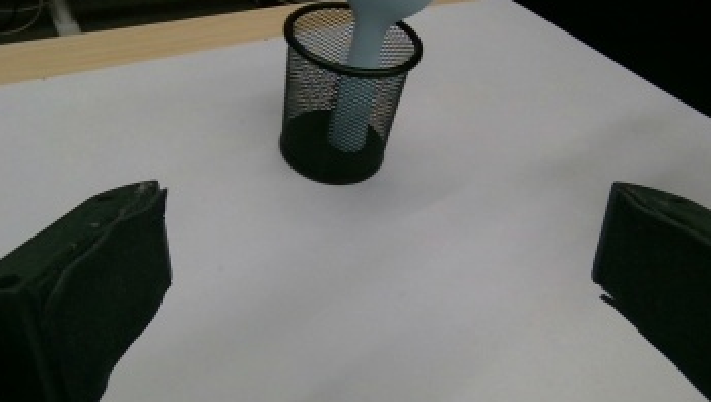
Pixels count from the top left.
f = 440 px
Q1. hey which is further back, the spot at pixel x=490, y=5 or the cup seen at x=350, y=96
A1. The spot at pixel x=490, y=5.

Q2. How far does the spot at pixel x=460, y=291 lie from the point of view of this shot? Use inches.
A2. 11.2 inches.

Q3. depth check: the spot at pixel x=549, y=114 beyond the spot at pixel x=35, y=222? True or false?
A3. True.

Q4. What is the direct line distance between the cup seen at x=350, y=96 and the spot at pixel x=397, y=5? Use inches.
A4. 2.3 inches.

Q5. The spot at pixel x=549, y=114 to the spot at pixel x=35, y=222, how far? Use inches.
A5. 17.3 inches.

